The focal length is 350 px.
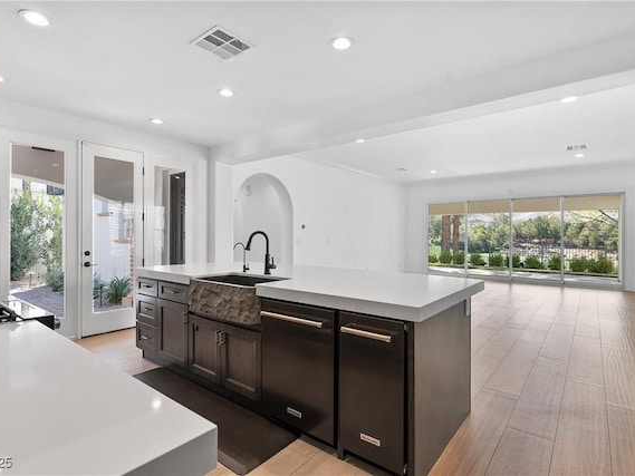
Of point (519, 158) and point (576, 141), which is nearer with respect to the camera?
point (576, 141)

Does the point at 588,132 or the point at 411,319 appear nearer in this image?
the point at 411,319

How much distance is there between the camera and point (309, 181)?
694 cm

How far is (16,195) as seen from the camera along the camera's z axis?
3533 millimetres

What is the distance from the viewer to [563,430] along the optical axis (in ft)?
7.53

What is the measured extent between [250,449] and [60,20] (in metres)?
2.88

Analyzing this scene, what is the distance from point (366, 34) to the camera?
7.75 feet

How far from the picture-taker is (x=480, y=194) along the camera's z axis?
9.50 meters

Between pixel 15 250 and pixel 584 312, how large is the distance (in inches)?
303

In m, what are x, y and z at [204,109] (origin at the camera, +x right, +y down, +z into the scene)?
(-1.22, -1.39, 3.76)

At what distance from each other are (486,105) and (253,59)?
1.95m

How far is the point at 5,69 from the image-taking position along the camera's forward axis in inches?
109

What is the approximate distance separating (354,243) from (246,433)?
20.8ft

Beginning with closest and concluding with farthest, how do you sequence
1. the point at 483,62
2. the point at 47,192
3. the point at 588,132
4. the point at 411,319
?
the point at 411,319 → the point at 483,62 → the point at 47,192 → the point at 588,132

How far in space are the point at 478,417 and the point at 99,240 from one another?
14.1 ft

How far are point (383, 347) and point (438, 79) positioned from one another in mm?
2404

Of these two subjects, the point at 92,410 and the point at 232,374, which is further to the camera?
the point at 232,374

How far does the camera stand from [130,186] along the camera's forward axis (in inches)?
175

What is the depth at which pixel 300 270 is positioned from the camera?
3.11 metres

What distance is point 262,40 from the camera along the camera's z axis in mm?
2431

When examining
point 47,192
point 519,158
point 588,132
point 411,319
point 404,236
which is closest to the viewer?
point 411,319

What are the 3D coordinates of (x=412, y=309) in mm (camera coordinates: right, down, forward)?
(430, 325, 1611)

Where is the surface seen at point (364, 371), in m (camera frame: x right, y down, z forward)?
(0.24, 0.68, 1.79)
